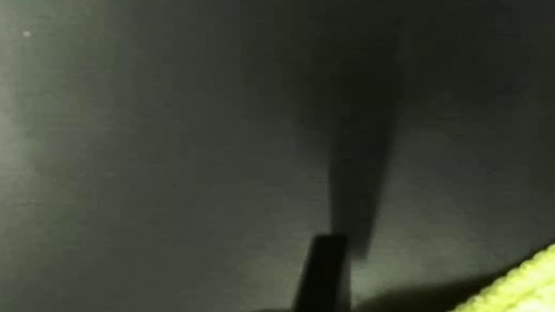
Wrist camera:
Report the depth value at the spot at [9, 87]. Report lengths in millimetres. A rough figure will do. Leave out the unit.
176
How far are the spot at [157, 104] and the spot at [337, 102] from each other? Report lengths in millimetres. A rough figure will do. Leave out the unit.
38
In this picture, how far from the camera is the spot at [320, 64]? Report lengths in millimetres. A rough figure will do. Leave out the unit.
158
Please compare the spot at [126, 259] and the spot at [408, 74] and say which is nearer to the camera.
spot at [408, 74]
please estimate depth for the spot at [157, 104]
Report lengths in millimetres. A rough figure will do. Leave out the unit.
170
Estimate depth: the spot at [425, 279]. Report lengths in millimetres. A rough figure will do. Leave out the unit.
172
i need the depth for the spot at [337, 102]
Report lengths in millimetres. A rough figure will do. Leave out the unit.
161
